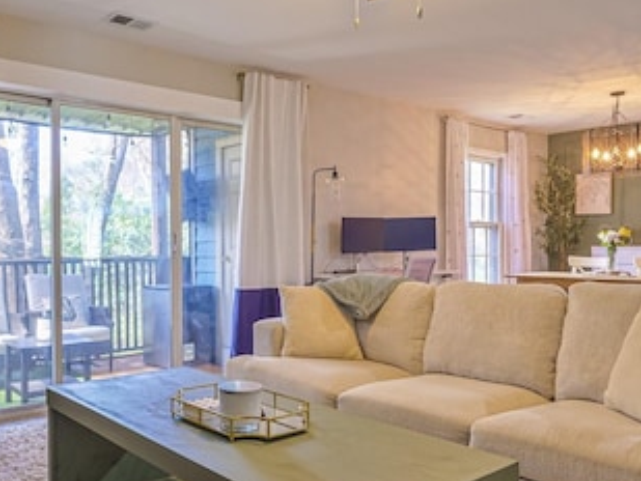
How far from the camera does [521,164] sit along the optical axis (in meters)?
7.98

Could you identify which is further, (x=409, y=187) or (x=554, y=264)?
(x=554, y=264)

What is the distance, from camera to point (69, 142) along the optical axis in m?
3.85

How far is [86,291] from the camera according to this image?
3952 mm

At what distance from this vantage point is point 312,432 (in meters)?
1.82

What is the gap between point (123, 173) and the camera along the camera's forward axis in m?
4.19

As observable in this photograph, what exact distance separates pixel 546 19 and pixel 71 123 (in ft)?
10.1

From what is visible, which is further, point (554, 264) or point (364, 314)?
point (554, 264)

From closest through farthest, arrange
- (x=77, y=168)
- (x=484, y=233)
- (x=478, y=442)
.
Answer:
(x=478, y=442) < (x=77, y=168) < (x=484, y=233)

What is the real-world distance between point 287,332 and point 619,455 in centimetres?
175

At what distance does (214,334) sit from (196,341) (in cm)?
19

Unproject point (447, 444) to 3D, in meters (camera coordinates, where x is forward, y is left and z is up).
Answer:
(1.77, -0.33, -0.56)

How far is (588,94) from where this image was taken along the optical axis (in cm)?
629

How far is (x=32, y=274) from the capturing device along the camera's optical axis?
12.1ft

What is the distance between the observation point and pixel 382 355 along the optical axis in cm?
335

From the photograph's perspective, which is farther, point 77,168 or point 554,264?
point 554,264

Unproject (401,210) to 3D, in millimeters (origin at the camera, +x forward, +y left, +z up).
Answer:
(6427, -754, 299)

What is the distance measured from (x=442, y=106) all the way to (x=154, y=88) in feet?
11.3

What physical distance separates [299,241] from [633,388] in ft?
10.3

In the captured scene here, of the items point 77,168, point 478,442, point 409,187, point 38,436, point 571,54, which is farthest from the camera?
point 409,187

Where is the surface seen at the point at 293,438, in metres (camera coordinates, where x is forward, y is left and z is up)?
(1.76, 0.09, -0.56)

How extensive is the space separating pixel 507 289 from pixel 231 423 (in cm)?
172

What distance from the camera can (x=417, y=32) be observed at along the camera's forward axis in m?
4.28
